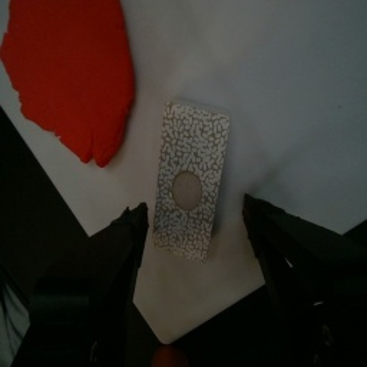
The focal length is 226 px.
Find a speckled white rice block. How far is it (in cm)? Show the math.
Pixel: (188, 180)
Endpoints: (158, 177), (218, 184)
Size in pixels = √((218 − 158)² + (184 − 177)²) = 60 px
Real size ≈ 3.6 cm
Distance = focal length × real size / size in pixels = 226 × 3.6 / 60 = 13.6 cm
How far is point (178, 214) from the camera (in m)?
0.140
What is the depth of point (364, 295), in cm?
7.1
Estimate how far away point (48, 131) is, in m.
0.162
